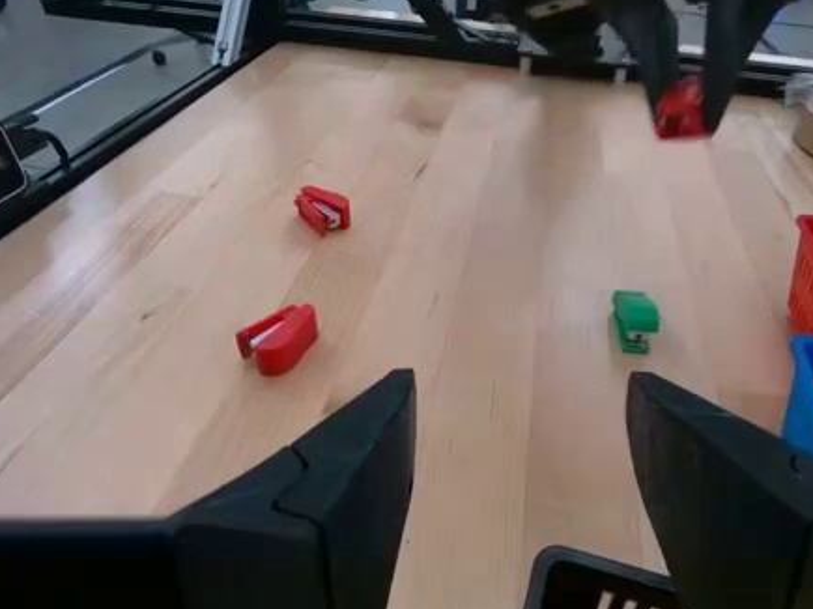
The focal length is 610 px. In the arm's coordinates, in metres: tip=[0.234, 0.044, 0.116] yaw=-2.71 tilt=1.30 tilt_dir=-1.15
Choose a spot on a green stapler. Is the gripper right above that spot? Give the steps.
Green stapler: pixel (634, 316)
Spot straight below the gripper: below the picture
Gap right in the picture ≈ 0.084 m
Gap up in the picture ≈ 0.178 m
Picture right, in the arm's axes = (cos(yaw), sin(yaw)) = (cos(-2.71), sin(-2.71)) = (-0.908, -0.418)
Picture up, in the arm's axes = (-sin(yaw), cos(yaw)) = (0.418, -0.908)
Move = gap right × picture right + gap up × picture up = 0.084 × (-0.908, -0.418) + 0.178 × (0.418, -0.908) = (-0.002, -0.197) m
Target = tip + move = (0.234, 0.044) + (-0.002, -0.197) = (0.232, -0.153) m
Distance to move = √((-0.002)² + (-0.197)²) = 0.197 m
Lined up (within 0.02 m)? 0.197 ≥ 0.02, so no
